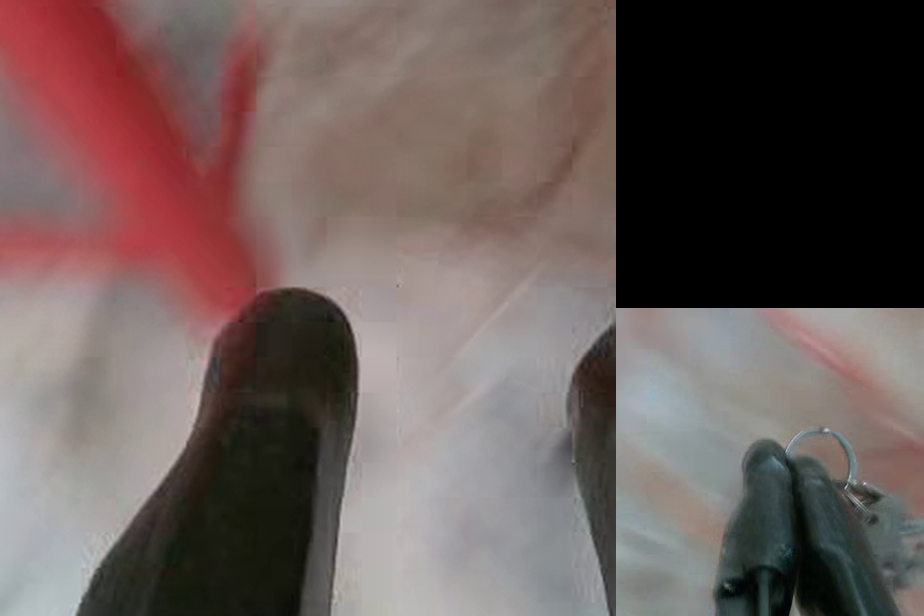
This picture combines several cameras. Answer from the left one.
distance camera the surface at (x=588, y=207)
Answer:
46.4 cm or so.
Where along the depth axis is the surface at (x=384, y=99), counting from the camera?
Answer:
Maybe 44.0 cm.
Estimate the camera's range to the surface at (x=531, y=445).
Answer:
Its depth is about 69.7 cm.
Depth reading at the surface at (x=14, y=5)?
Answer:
Around 48.6 cm.
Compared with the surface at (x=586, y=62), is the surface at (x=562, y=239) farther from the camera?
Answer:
Yep
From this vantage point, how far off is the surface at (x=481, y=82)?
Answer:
Close to 40.8 cm.
